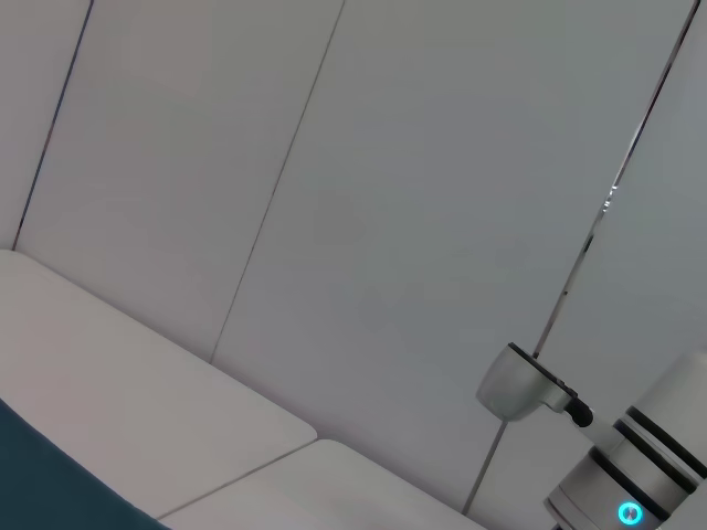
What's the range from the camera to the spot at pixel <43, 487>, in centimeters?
53.1cm

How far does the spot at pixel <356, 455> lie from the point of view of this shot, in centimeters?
81.6cm

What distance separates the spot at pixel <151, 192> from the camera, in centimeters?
96.2cm

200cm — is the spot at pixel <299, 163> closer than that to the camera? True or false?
True

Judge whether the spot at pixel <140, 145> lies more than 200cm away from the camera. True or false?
False

